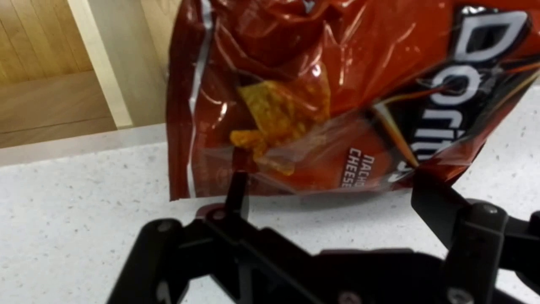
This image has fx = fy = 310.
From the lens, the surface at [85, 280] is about 0.212 meters away.
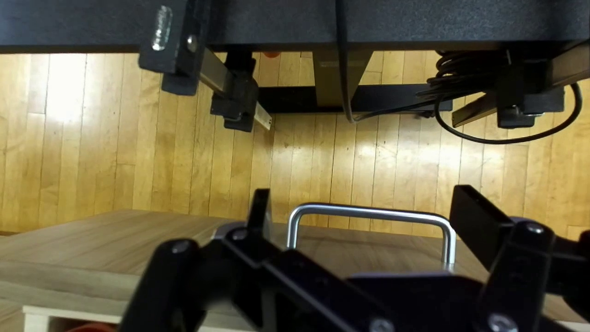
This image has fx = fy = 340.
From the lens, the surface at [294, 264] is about 0.094 meters away.
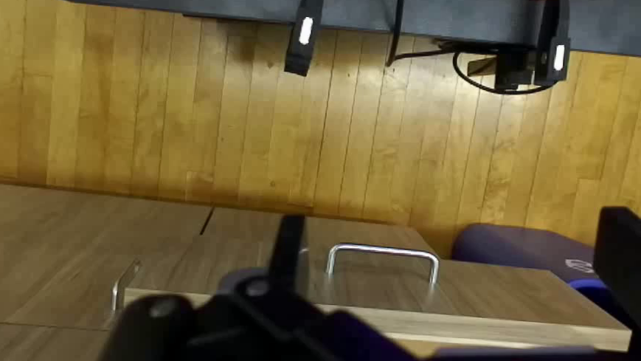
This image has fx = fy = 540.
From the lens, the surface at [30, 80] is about 1.108 meters away.
